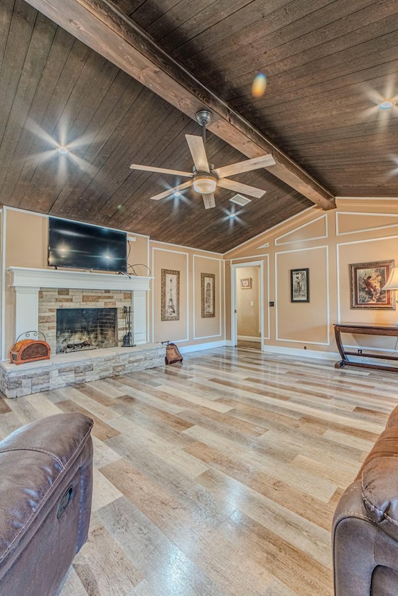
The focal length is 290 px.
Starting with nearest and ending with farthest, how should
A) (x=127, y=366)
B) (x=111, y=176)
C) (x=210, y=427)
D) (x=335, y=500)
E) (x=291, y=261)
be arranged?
1. (x=335, y=500)
2. (x=210, y=427)
3. (x=111, y=176)
4. (x=127, y=366)
5. (x=291, y=261)

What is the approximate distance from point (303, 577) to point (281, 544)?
0.60 feet

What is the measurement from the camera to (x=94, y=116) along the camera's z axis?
2.88 metres

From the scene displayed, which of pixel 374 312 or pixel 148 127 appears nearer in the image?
pixel 148 127

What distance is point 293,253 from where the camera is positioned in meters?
6.20

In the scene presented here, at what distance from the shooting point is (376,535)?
0.64m

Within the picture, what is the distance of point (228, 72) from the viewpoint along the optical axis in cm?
245

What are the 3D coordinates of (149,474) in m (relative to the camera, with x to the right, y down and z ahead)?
(-0.34, 1.24, 2.06)

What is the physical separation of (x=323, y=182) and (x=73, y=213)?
417 centimetres

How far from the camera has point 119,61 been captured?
219 cm

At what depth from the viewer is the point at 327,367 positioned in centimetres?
502

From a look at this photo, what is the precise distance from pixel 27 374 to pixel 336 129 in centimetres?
476

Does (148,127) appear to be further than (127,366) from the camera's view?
No

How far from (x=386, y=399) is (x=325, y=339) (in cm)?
238

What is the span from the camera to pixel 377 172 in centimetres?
396

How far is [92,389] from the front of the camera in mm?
4023

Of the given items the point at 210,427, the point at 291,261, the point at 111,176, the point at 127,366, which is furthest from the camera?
the point at 291,261

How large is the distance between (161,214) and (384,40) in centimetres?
376

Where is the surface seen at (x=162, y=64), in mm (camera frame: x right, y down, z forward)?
(-290, -1879, 2267)

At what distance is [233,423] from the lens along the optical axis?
2849 mm

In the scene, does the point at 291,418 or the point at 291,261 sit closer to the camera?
the point at 291,418

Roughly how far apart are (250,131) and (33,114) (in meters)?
2.23

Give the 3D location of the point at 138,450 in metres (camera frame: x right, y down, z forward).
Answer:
(-0.49, 1.24, 2.38)
